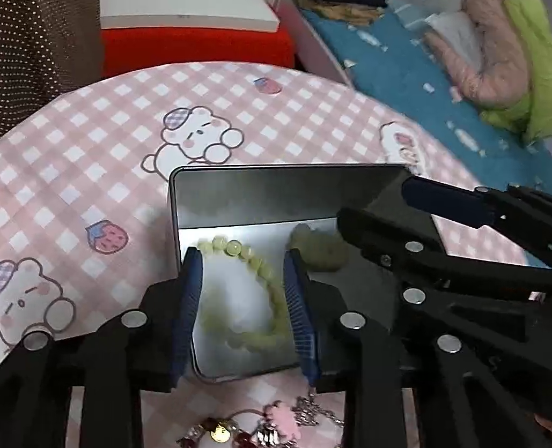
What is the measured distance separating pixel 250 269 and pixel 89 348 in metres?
0.132

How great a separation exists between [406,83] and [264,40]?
492 millimetres

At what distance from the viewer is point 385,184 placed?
201 mm

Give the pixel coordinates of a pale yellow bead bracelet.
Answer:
(242,291)

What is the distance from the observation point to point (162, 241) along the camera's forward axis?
0.193 meters

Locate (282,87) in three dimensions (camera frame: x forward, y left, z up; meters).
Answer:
(0.295, -0.008, 0.129)

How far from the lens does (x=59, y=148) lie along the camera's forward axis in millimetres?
194

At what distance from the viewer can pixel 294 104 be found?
289 millimetres

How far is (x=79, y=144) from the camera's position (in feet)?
0.660

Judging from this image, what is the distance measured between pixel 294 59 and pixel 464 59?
0.699 meters

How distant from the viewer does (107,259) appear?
0.577ft

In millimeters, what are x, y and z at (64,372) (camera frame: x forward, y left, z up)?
(63, 50, -39)

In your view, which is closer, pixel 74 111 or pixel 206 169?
pixel 206 169

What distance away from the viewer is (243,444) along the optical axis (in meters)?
0.150

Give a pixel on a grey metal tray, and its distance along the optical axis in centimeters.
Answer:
(274, 189), 17.8 centimeters

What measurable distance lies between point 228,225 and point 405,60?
113.9cm

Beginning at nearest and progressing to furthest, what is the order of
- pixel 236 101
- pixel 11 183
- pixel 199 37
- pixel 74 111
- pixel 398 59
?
pixel 11 183 → pixel 74 111 → pixel 236 101 → pixel 199 37 → pixel 398 59

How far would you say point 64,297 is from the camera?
15.6cm

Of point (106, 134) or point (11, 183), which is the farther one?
point (106, 134)

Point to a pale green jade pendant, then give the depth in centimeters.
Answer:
(320,248), 21.4 centimeters
